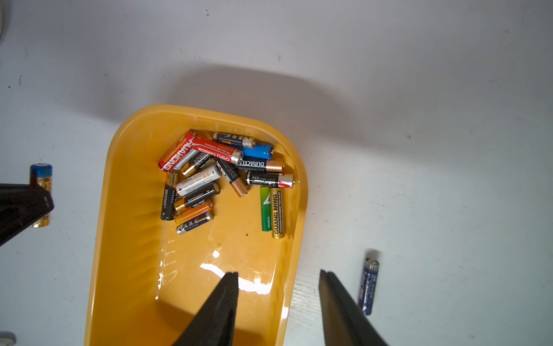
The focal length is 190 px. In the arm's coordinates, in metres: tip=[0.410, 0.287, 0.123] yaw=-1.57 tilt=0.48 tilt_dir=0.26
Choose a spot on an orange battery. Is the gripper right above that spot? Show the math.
Orange battery: at (189, 214)
Going straight down, the gripper lands at: (289, 225)
Gap right in the picture ≈ -0.107 m
Gap up in the picture ≈ 0.007 m
Picture right, in the arm's axes = (cos(yaw), sin(yaw)) = (cos(-1.57), sin(-1.57)) = (0.001, -1.000)
Picture up, in the arm's axes = (-sin(yaw), cos(yaw)) = (1.000, 0.001)
Move = gap right × picture right + gap up × picture up = -0.107 × (0.001, -1.000) + 0.007 × (1.000, 0.001) = (0.007, 0.107) m
New position = tip + move = (0.410, 0.287) + (0.007, 0.107) = (0.417, 0.394) m
Length of the move = √(0.007² + 0.107²) = 0.107 m
Lined up (within 0.02 m)? 0.107 ≥ 0.02, so no
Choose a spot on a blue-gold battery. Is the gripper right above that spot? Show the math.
Blue-gold battery: at (262, 152)
Going straight down, the gripper lands at: (289, 225)
Gap right in the picture ≈ -0.025 m
Gap up in the picture ≈ 0.067 m
Picture right, in the arm's axes = (cos(yaw), sin(yaw)) = (cos(-1.57), sin(-1.57)) = (0.001, -1.000)
Picture up, in the arm's axes = (-sin(yaw), cos(yaw)) = (1.000, 0.001)
Move = gap right × picture right + gap up × picture up = -0.025 × (0.001, -1.000) + 0.067 × (1.000, 0.001) = (0.067, 0.025) m
New position = tip + move = (0.410, 0.287) + (0.067, 0.025) = (0.477, 0.312) m
Length of the move = √(0.067² + 0.025²) = 0.072 m
Lined up (within 0.02 m)? 0.072 ≥ 0.02, so no
